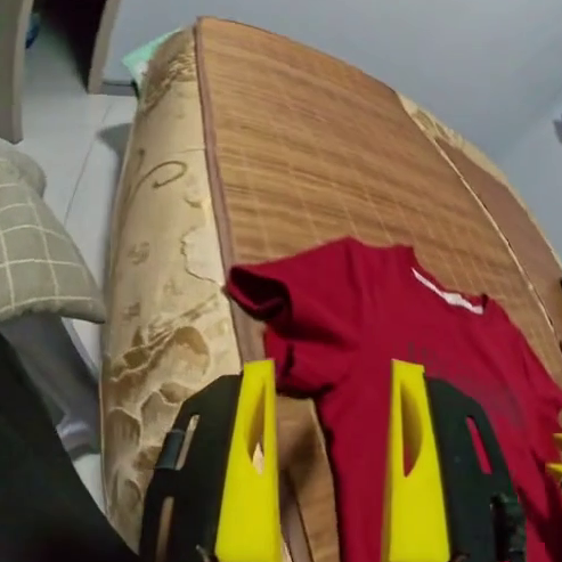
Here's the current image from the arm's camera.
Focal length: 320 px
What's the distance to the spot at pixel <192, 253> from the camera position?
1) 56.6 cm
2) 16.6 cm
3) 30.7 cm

3)

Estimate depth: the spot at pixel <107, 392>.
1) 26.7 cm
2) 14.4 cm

1)

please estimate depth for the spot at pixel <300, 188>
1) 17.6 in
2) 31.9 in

1)

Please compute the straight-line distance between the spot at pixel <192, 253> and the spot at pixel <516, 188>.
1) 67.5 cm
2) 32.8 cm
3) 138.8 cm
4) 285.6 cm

4)

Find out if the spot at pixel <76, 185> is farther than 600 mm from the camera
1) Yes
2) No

1)

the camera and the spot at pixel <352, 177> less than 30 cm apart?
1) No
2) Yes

1)

